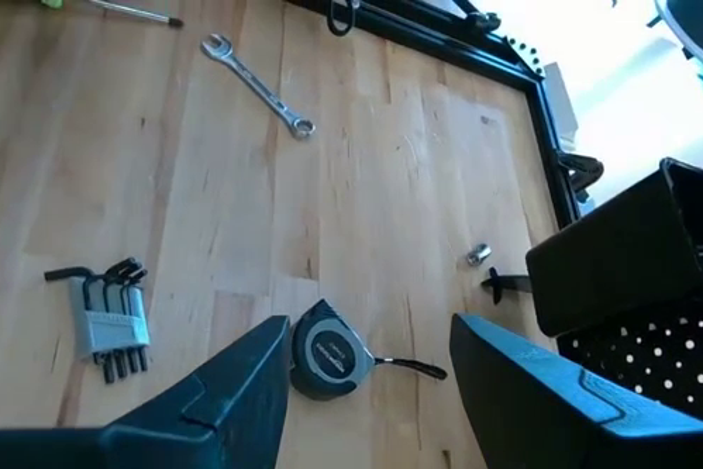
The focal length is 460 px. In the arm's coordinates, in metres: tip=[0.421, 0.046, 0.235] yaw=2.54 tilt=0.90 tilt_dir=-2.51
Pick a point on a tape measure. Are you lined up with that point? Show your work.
Tape measure: pixel (333, 361)
Where the gripper would land if lowered vertically: (210, 432)
Gap right in the picture ≈ 0.077 m
Gap up in the picture ≈ 0.049 m
Picture right, in the arm's axes = (cos(yaw), sin(yaw)) = (cos(2.54), sin(2.54)) = (-0.824, 0.566)
Picture up, in the arm's axes = (-sin(yaw), cos(yaw)) = (-0.566, -0.824)
Move = gap right × picture right + gap up × picture up = 0.077 × (-0.824, 0.566) + 0.049 × (-0.566, -0.824) = (-0.091, 0.003) m
New position = tip + move = (0.421, 0.046) + (-0.091, 0.003) = (0.330, 0.049) m
Distance to move = √((-0.091)² + 0.003²) = 0.091 m
Lined up (within 0.02 m)? 0.091 ≥ 0.02, so no
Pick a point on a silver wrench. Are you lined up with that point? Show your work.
Silver wrench: pixel (217, 44)
Where the gripper would land if lowered vertically: (210, 432)
Gap right in the picture ≈ -0.038 m
Gap up in the picture ≈ 0.358 m
Picture right, in the arm's axes = (cos(yaw), sin(yaw)) = (cos(2.54), sin(2.54)) = (-0.824, 0.566)
Picture up, in the arm's axes = (-sin(yaw), cos(yaw)) = (-0.566, -0.824)
Move = gap right × picture right + gap up × picture up = -0.038 × (-0.824, 0.566) + 0.358 × (-0.566, -0.824) = (-0.171, -0.316) m
New position = tip + move = (0.421, 0.046) + (-0.171, -0.316) = (0.250, -0.270) m
Distance to move = √((-0.171)² + (-0.316)²) = 0.359 m
Lined up (within 0.02 m)? 0.359 ≥ 0.02, so no
